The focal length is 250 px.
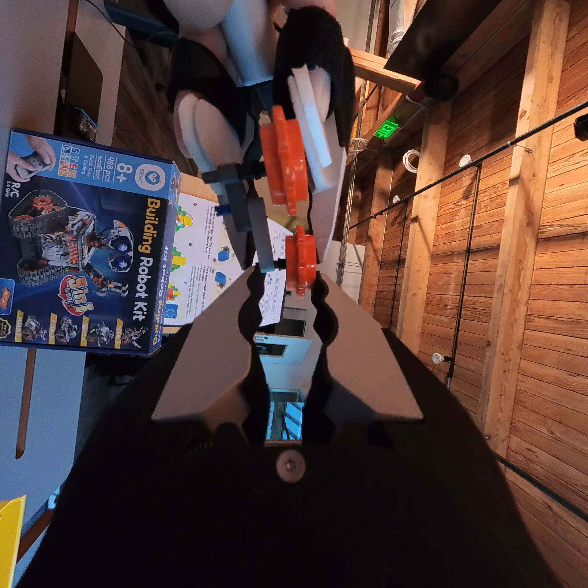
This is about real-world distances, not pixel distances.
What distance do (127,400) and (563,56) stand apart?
368.3 cm

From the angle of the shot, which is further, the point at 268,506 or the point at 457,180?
the point at 457,180

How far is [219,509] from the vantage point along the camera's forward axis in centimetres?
4.4

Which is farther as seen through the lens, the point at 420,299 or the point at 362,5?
the point at 362,5

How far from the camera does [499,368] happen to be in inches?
82.27

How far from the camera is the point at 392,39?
343.6 centimetres

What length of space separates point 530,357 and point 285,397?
12.210ft

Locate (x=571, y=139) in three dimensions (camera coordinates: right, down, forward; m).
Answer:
(2.211, -1.233, 1.964)

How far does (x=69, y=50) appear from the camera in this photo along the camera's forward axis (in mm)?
455

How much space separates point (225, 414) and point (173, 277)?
1.710ft

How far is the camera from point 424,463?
0.176 ft

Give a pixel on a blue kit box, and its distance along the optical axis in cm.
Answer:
(79,238), 37.8 cm

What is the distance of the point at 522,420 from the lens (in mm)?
2060

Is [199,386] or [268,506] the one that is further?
[199,386]

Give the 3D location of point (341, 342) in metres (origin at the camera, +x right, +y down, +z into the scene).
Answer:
(0.016, 0.017, 0.085)

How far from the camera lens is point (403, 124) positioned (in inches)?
147.72

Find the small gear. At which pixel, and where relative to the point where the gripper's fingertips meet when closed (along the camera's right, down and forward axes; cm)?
[300, 258], offset (0.5, -0.4, -3.5)

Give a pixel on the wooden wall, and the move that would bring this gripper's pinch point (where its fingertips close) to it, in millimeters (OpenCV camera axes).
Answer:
(509, 286), offset (1808, -50, 1918)

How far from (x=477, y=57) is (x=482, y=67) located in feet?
0.543

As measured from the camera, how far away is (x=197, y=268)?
54.8 cm
